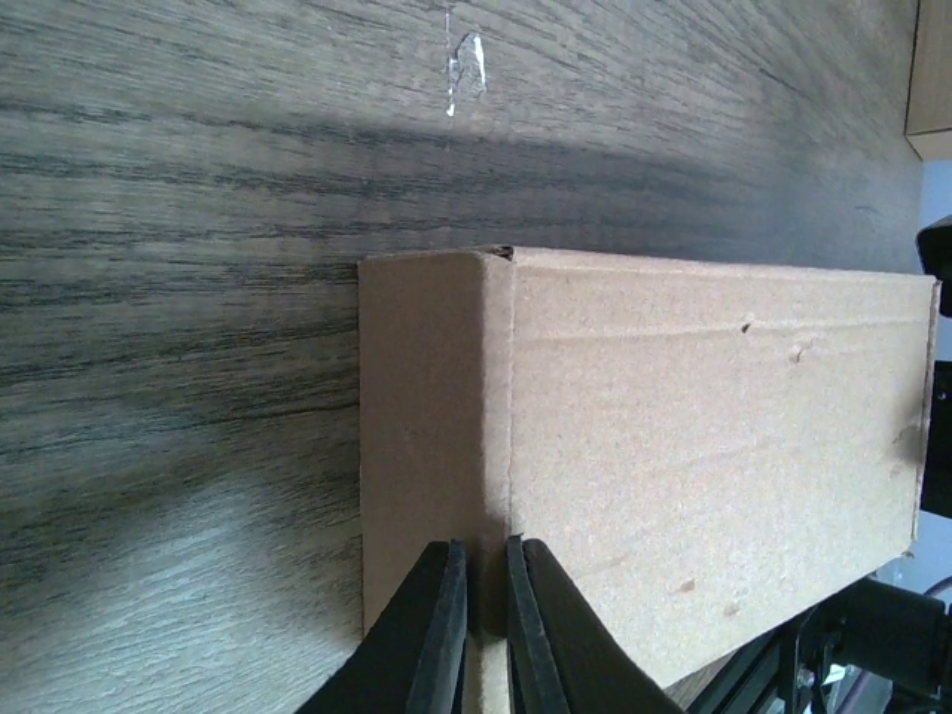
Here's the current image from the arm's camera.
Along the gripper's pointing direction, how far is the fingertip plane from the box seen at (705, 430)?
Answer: ~41 millimeters
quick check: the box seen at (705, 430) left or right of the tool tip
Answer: right
